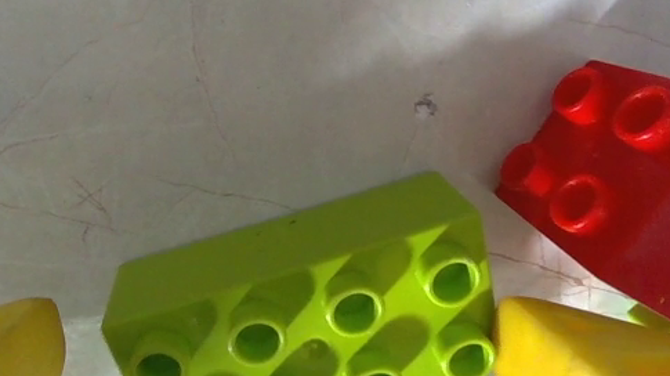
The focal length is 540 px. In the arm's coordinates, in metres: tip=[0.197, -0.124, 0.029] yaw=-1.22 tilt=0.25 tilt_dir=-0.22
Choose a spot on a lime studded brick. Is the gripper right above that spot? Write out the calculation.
Lime studded brick: pixel (308, 322)
Going straight down, the gripper lands at: (275, 328)
Gap right in the image ~ 0.005 m
Gap up in the image ~ 0.004 m
Image right, in the arm's axes = (cos(yaw), sin(yaw)) = (cos(-1.22), sin(-1.22)) = (0.344, -0.939)
Image up, in the arm's axes = (-sin(yaw), cos(yaw)) = (0.939, 0.344)
Move = gap right * image right + gap up * image up = 0.005 * (0.344, -0.939) + 0.004 * (0.939, 0.344) = (0.005, -0.003) m
Target = tip + move = (0.197, -0.124) + (0.005, -0.003) = (0.202, -0.127) m
Distance to move = sqrt(0.005**2 + (-0.003)**2) = 0.006 m
Lined up (within 0.02 m)? 0.006 < 0.02, so yes
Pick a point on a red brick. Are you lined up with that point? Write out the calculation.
Red brick: pixel (625, 191)
Going straight down, the gripper lands at: (275, 328)
Gap right in the image ~ 0.051 m
Gap up in the image ~ 0.027 m
Image right, in the arm's axes = (cos(yaw), sin(yaw)) = (cos(-1.22), sin(-1.22)) = (0.344, -0.939)
Image up, in the arm's axes = (-sin(yaw), cos(yaw)) = (0.939, 0.344)
Move = gap right * image right + gap up * image up = 0.051 * (0.344, -0.939) + 0.027 * (0.939, 0.344) = (0.043, -0.039) m
Target = tip + move = (0.197, -0.124) + (0.043, -0.039) = (0.240, -0.163) m
Distance to move = sqrt(0.043**2 + (-0.039)**2) = 0.058 m
Lined up (within 0.02 m)? 0.058 >= 0.02, so no
